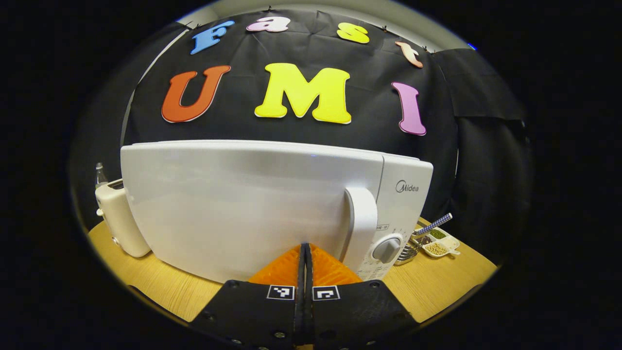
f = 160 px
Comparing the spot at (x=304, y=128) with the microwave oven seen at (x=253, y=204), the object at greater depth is the spot at (x=304, y=128).
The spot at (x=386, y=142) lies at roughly 518 millimeters from the camera.
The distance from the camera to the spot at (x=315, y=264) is 100 millimeters.
